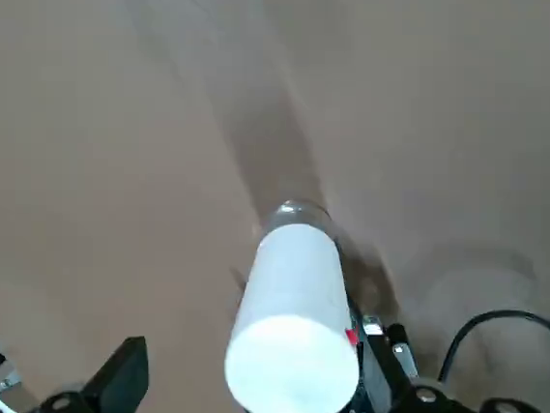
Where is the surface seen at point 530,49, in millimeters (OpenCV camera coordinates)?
(186, -114, 268)

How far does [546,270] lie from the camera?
1.035 feet

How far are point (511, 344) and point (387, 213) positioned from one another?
176 millimetres

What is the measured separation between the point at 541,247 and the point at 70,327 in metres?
0.444

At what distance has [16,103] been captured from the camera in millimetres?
313

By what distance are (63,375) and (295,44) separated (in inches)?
15.74

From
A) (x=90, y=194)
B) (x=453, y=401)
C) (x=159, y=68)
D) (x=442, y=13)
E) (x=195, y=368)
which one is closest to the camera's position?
(x=453, y=401)

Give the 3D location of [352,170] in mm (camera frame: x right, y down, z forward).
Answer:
(63, -29, 305)

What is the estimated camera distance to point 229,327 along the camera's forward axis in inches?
14.14

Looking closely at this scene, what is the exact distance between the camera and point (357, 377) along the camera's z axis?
0.156 metres

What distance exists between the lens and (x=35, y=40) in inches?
11.65

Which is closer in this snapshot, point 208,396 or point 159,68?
point 159,68

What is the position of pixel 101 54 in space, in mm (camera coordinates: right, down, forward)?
(-136, -120, 295)

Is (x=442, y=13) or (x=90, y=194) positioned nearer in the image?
(x=442, y=13)

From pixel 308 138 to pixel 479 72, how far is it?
0.136m

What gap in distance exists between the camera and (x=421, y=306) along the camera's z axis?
33.5cm

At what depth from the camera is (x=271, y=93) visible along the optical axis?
11.53 inches

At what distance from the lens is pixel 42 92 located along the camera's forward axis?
12.12 inches

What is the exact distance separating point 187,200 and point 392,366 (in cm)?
24.5

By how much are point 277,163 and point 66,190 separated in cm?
19.0

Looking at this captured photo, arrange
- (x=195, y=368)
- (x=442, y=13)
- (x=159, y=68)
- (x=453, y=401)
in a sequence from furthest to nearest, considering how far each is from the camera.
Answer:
(x=195, y=368) → (x=159, y=68) → (x=442, y=13) → (x=453, y=401)

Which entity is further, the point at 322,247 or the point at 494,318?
the point at 494,318

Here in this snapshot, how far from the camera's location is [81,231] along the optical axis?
13.48 inches
